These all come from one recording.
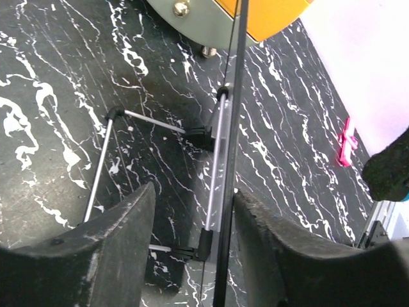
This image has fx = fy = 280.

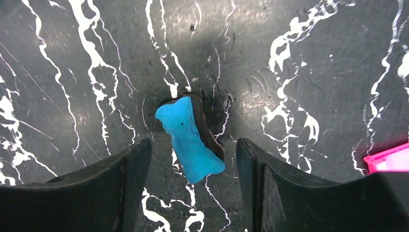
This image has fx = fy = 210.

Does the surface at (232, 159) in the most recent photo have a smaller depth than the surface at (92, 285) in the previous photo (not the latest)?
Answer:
No
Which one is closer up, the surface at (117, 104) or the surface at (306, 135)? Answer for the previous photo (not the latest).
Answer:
The surface at (117, 104)
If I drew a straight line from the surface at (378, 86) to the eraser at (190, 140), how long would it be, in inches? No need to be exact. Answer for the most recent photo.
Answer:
7 inches
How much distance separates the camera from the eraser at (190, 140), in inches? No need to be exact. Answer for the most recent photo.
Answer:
7 inches
